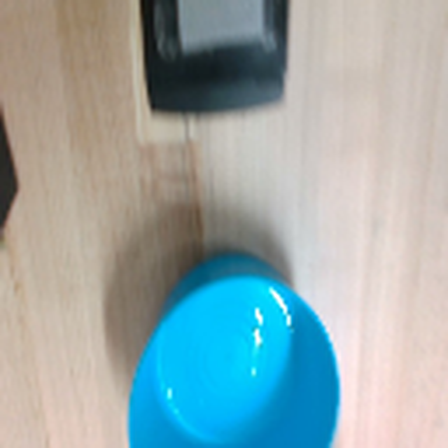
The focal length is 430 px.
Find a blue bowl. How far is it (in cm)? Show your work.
Pixel: (236, 358)
Edge pixels: (145, 351), (334, 351)
Span in pixels = 334 - 145 = 189 px
True span ≈ 10.8 cm
Depth = focal length · true span / span in pixels = 430 · 10.8 / 189 = 24.6 cm
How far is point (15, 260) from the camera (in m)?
0.240
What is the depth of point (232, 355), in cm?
27.0
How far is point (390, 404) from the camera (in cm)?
29.7
